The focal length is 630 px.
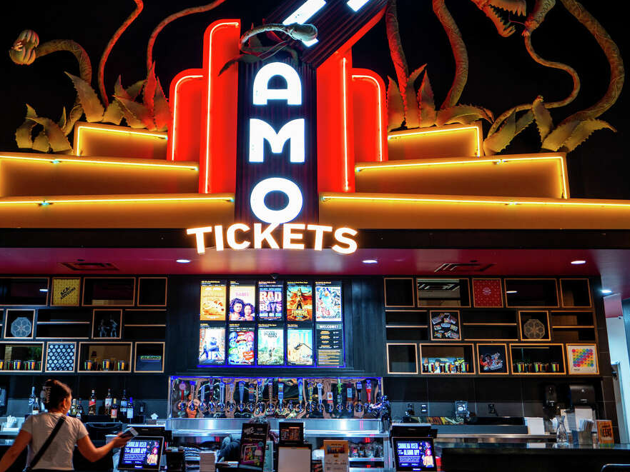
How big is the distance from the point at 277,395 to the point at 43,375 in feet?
11.6

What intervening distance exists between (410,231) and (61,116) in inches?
230

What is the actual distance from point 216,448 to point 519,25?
27.3 ft

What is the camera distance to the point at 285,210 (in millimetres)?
8432

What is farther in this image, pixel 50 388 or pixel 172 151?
pixel 172 151

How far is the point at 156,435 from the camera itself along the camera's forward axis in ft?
18.9

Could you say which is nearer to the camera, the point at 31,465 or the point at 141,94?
the point at 31,465

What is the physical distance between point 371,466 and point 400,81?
19.7 ft

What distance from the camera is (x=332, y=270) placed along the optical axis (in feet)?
31.1

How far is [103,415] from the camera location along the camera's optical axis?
9097 mm

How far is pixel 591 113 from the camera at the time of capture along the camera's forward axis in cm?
1018

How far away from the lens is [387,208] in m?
8.97

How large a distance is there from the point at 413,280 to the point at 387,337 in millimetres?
960

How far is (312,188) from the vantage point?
341 inches

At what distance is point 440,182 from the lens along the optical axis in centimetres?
963

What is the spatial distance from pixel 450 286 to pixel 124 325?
5.08 metres

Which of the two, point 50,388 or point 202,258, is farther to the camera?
point 202,258

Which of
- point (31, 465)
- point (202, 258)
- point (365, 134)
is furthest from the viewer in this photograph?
point (365, 134)

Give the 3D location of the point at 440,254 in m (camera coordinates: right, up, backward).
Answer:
(1.61, -0.24, -8.29)

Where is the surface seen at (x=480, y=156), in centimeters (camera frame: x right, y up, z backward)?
(252, 122, -982)

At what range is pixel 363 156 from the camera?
32.2 ft

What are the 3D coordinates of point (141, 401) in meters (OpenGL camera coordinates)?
(-2.59, -2.47, -9.33)

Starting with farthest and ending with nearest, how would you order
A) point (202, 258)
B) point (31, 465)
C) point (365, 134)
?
1. point (365, 134)
2. point (202, 258)
3. point (31, 465)
